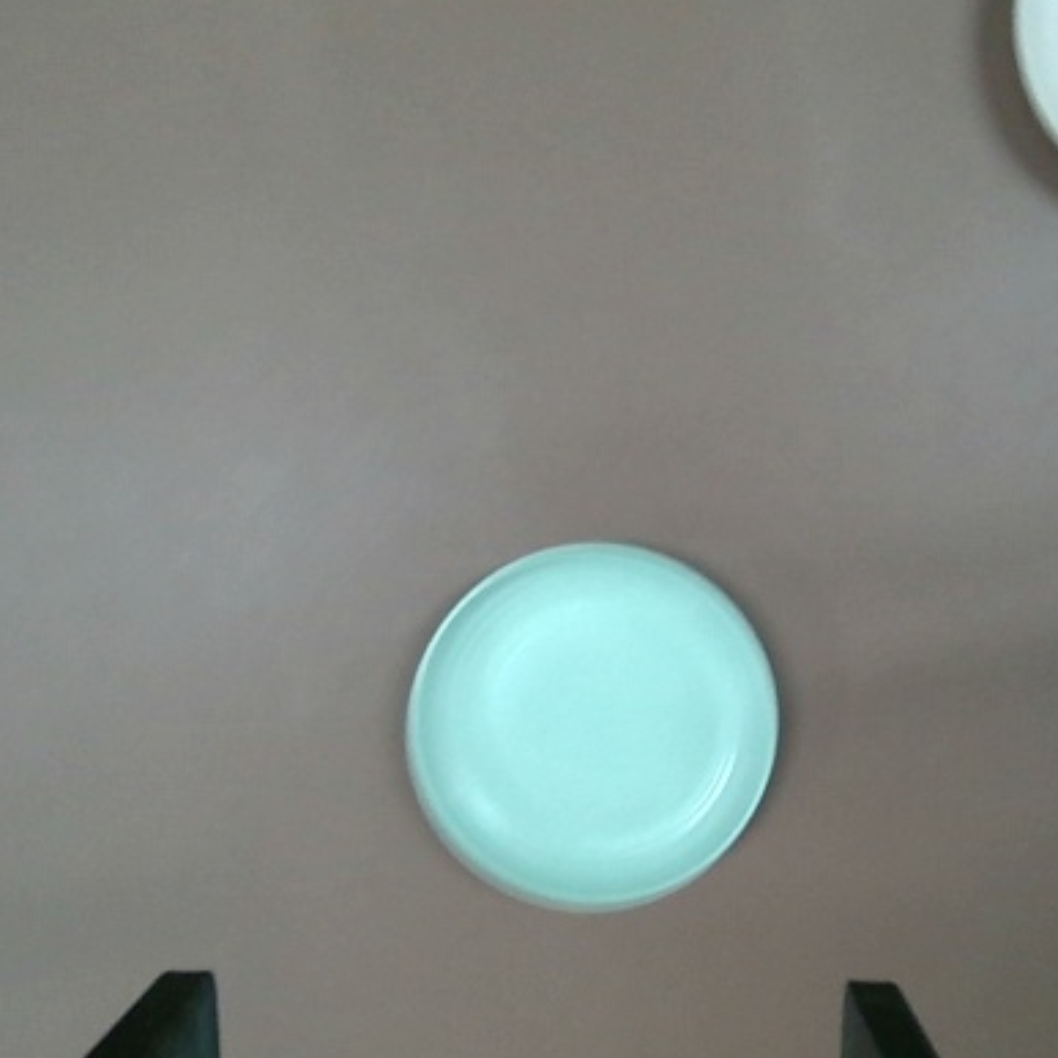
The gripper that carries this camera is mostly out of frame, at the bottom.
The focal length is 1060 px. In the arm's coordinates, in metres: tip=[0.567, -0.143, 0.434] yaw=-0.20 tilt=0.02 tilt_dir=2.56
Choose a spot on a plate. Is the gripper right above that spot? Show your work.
Plate: pixel (594, 703)
Going straight down, the gripper lands at: (593, 679)
Offset right in the picture: about 0.000 m
Offset up in the picture: about -0.014 m
Picture right, in the arm's axes = (cos(yaw), sin(yaw)) = (cos(-0.20), sin(-0.20)) = (0.980, -0.199)
Picture up, in the arm's axes = (-sin(yaw), cos(yaw)) = (0.199, 0.980)
Move = offset right * picture right + offset up * picture up = 0.000 * (0.980, -0.199) + (-0.014) * (0.199, 0.980) = (-0.003, -0.014) m
New position = tip + move = (0.567, -0.143) + (-0.003, -0.014) = (0.564, -0.157) m
Distance to move = sqrt((-0.003)^2 + (-0.014)^2) = 0.014 m
Lined up (within 0.02 m)? 0.014 < 0.02, so yes
